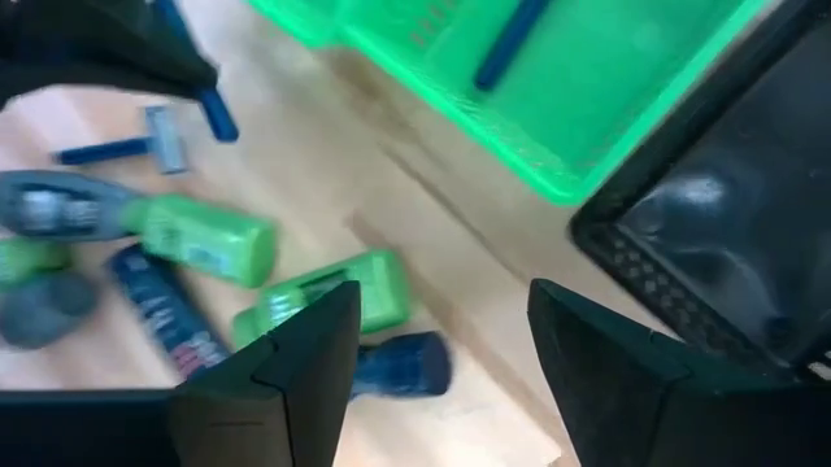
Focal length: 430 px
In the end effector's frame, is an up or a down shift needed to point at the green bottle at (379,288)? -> Down
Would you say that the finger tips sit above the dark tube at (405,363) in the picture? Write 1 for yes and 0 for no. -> 1
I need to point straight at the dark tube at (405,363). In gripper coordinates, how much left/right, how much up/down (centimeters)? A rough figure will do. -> Left: 1 centimeter; down: 6 centimeters
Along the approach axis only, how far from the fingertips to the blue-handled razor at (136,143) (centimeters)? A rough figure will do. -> 18 centimeters
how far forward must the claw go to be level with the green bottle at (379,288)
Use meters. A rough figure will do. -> 0.08 meters
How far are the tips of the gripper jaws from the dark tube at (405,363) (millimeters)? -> 84 millimeters
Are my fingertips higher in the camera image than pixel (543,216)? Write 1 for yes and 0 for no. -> 0
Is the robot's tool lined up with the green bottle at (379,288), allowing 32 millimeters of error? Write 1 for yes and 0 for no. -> 0
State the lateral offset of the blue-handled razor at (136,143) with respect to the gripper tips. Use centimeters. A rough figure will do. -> Left: 19 centimeters
